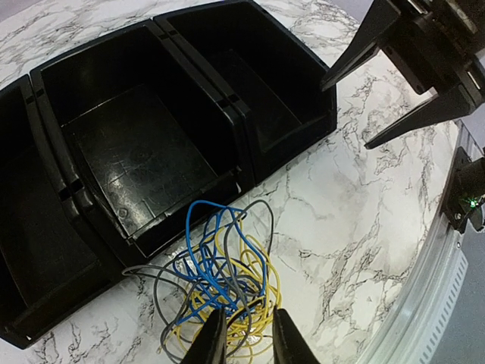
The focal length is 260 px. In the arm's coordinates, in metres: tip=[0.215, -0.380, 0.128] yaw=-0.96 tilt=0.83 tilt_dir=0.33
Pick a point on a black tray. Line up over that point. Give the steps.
Black tray: at (231, 37)
Where the gripper would land: (214, 301)
Error right in the picture ≈ 0.009 m
Error up in the picture ≈ 0.287 m
Picture right, in the arm's axes = (cos(yaw), sin(yaw)) = (cos(-0.96), sin(-0.96)) = (0.574, -0.819)
Picture up, in the arm's axes = (-sin(yaw), cos(yaw)) = (0.819, 0.574)
Move = error right · picture right + error up · picture up = 0.009 · (0.574, -0.819) + 0.287 · (0.819, 0.574) = (0.240, 0.157) m
New position = tip + move = (0.215, -0.380) + (0.240, 0.157) = (0.455, -0.223) m
Length of the move = √(0.240² + 0.157²) = 0.287 m
Lined up already (within 0.02 m)? 0.287 ≥ 0.02, so no
